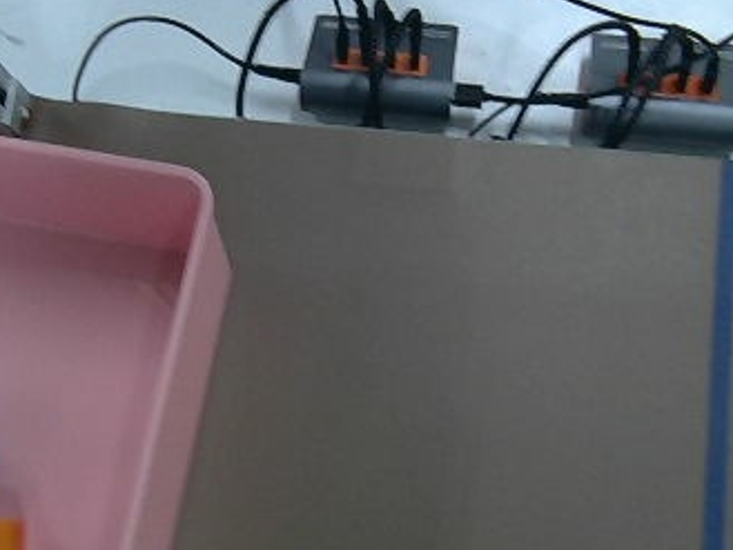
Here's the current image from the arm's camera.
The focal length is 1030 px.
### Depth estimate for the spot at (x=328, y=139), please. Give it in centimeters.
54.7 centimeters, roughly.

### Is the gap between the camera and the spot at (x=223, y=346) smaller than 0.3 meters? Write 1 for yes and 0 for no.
0

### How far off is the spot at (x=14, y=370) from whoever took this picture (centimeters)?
I'd estimate 52.1 centimeters.

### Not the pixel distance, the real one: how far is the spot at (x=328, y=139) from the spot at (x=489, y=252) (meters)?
I'd say 0.104 meters.

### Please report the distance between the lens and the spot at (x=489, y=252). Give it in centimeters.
The spot at (x=489, y=252) sits about 52.6 centimeters away.

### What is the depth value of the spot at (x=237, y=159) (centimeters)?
The depth is 54.6 centimeters.

